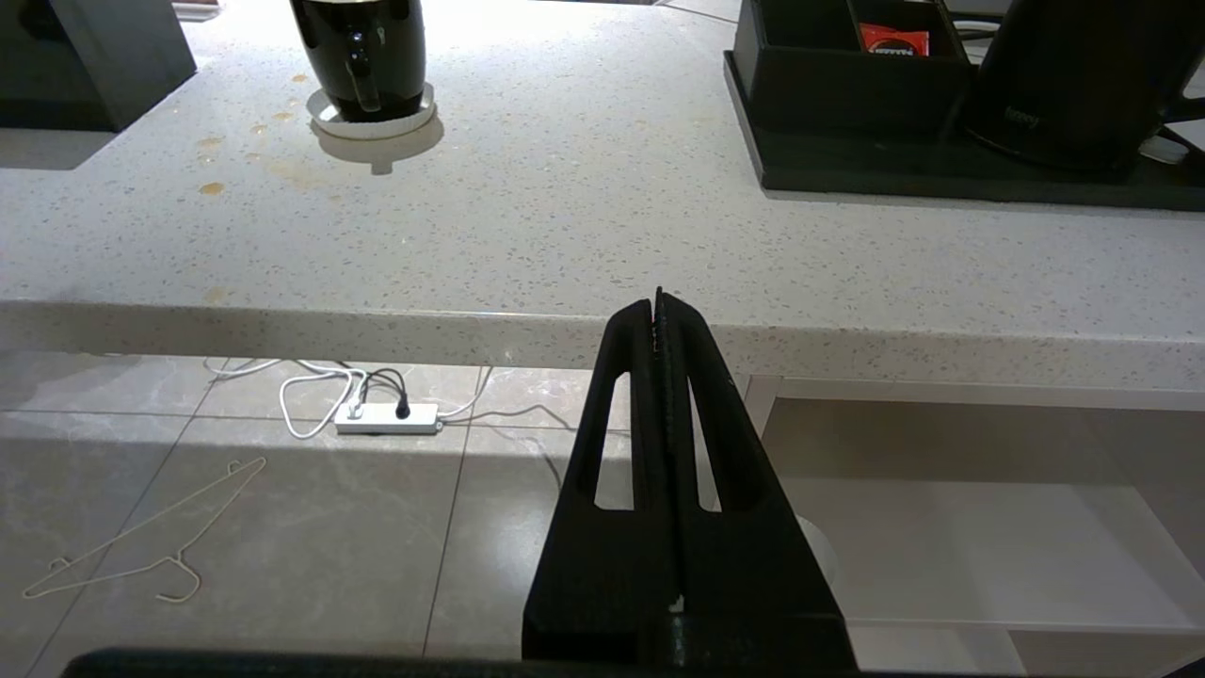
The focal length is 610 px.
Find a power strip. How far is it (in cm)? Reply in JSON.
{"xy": [378, 420], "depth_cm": 130.5}
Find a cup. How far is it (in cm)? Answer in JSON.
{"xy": [361, 34], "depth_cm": 40.4}
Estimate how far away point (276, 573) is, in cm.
108.1
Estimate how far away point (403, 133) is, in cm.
45.7
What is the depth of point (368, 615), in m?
1.038
